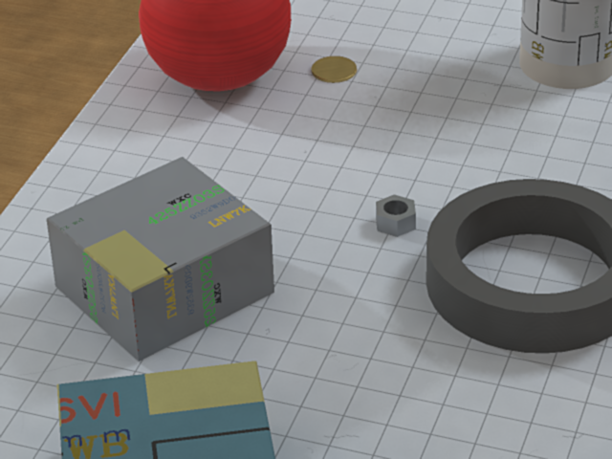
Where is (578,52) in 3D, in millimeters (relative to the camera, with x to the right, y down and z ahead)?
(147, -96, 1035)

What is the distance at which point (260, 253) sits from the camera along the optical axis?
2.935 ft

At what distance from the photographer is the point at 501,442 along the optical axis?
0.829 metres

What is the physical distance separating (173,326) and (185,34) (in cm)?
19.6

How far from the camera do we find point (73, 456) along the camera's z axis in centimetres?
77.4

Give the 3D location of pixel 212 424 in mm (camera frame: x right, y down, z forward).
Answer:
(-38, 80, 787)

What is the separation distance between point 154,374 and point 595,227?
0.788 ft

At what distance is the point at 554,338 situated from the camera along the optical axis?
0.870 meters

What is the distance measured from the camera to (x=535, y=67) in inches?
41.38

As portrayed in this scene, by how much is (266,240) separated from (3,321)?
13.0 centimetres

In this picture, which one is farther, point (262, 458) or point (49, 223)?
point (49, 223)

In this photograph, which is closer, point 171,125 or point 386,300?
point 386,300

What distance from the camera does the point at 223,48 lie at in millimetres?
1011

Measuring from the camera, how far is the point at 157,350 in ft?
2.891

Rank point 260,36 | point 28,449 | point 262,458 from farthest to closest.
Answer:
point 260,36
point 28,449
point 262,458

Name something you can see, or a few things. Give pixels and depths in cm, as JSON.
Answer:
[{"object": "box", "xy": [161, 256], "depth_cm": 87.1}, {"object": "nut", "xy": [395, 215], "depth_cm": 94.5}]

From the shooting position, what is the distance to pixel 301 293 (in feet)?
3.001

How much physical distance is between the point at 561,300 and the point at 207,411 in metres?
0.179
